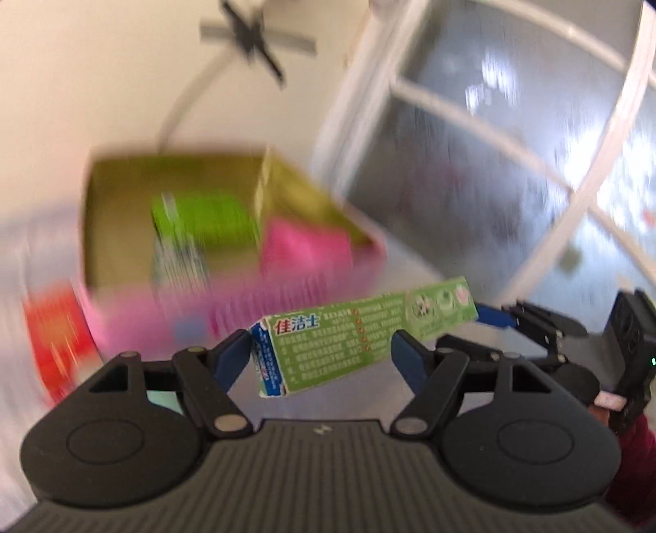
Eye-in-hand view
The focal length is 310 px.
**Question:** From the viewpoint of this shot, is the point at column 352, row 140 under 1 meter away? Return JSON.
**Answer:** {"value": true}

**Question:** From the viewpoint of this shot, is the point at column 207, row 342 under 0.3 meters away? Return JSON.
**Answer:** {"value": true}

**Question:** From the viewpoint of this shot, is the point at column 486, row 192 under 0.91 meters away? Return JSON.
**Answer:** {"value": true}

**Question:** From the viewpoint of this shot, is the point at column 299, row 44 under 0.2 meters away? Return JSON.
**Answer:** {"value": false}

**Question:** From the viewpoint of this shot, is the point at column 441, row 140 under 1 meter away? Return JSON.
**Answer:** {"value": true}

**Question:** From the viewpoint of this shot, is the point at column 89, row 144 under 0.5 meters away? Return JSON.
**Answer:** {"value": true}

